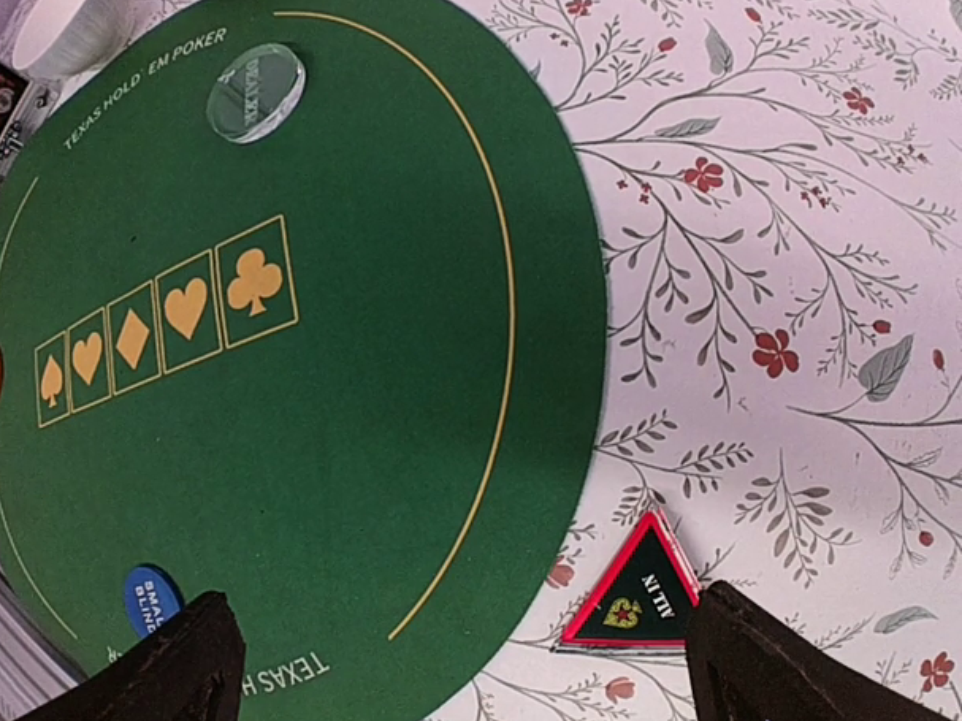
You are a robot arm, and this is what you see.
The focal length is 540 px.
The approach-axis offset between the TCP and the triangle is 55 mm.
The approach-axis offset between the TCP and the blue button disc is 93 mm.
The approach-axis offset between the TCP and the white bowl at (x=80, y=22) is 270 mm.
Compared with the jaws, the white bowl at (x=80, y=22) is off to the left.
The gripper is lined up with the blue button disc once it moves 161 mm to the left and 133 mm down.
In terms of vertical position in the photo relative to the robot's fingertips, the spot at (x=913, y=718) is further down.
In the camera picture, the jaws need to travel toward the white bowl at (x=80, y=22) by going up.
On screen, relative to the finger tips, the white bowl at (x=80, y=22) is higher.
